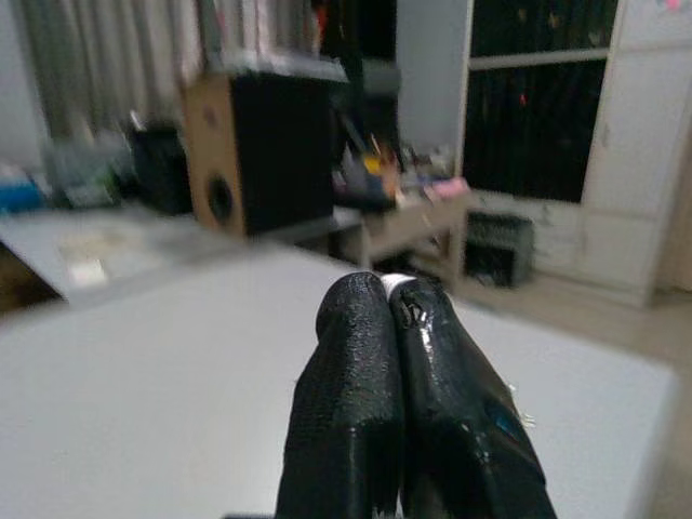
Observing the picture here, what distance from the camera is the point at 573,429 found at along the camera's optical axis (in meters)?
0.394

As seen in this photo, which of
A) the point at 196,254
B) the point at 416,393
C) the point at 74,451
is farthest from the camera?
the point at 196,254

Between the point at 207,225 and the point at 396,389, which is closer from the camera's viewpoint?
the point at 396,389

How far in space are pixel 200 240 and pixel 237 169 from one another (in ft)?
0.558

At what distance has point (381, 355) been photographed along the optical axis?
0.068 m

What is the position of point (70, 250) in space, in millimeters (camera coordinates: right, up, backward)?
(-541, 27, -874)

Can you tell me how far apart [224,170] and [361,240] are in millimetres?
420

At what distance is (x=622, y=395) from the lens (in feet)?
1.436

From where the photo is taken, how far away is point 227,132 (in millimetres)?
852

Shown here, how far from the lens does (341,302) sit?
8.3 cm

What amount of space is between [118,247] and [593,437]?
86.1 centimetres

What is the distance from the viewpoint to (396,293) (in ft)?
0.290

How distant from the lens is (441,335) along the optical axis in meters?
0.072

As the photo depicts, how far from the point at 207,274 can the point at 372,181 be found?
0.612 metres

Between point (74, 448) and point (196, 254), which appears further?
point (196, 254)

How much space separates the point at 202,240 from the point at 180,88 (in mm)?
333

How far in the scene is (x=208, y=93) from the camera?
866 mm

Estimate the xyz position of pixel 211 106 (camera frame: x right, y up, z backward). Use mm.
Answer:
(-264, 309, -869)

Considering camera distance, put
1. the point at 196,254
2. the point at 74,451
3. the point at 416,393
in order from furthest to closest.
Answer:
the point at 196,254 > the point at 74,451 > the point at 416,393

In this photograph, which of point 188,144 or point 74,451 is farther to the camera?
point 188,144

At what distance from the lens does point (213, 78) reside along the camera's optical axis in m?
0.838

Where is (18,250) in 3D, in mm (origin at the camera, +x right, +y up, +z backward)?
(-655, 28, -890)

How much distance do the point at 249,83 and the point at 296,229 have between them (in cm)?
32.6
